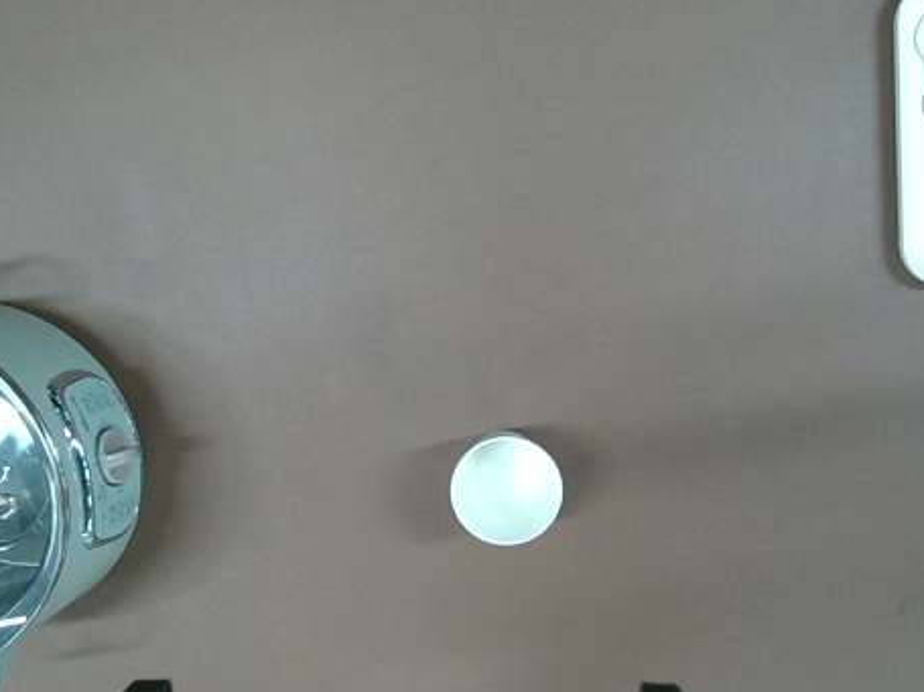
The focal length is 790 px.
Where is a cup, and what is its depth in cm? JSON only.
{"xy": [504, 486], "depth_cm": 57.4}
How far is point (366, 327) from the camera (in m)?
0.61
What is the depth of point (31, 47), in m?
0.58
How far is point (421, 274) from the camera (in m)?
0.60
